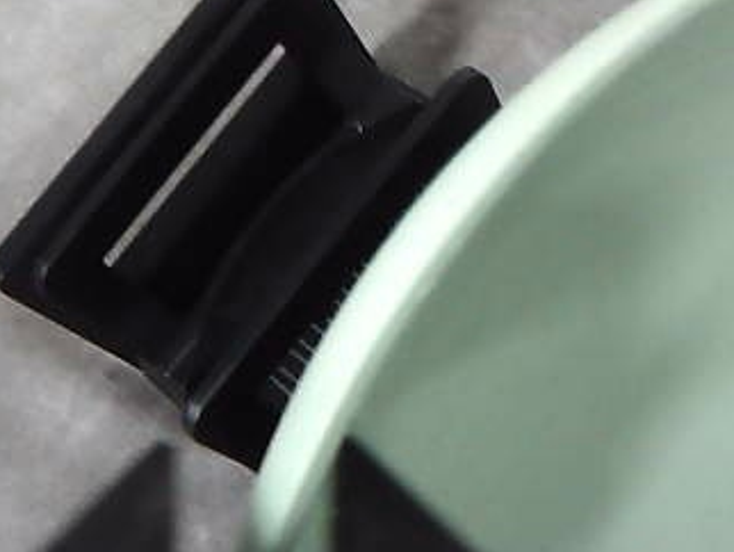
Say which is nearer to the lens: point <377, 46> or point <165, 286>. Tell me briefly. Between point <377, 46> and point <165, 286>, the one more in the foreground is point <165, 286>.
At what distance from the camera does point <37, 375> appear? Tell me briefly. The camera sees point <37, 375> at a depth of 0.325 meters.
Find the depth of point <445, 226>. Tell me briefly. Point <445, 226> lies at roughly 0.097 meters from the camera.
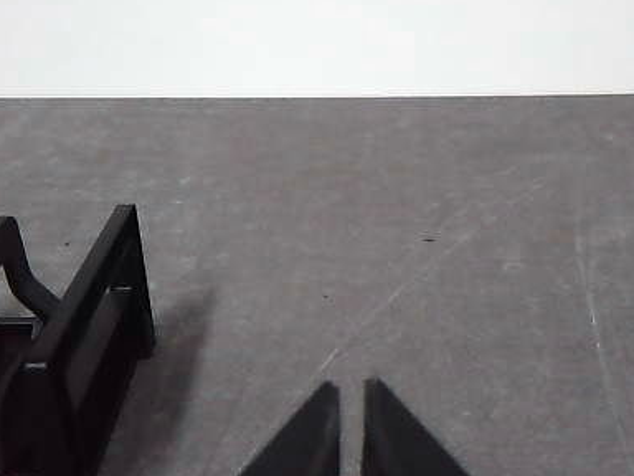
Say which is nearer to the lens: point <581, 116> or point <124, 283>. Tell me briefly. Between point <581, 116> and point <124, 283>, the one more in the foreground is point <124, 283>.
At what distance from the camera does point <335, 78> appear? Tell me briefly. The camera sees point <335, 78> at a depth of 0.722 meters.
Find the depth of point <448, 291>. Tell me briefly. Point <448, 291> lies at roughly 0.413 meters from the camera.
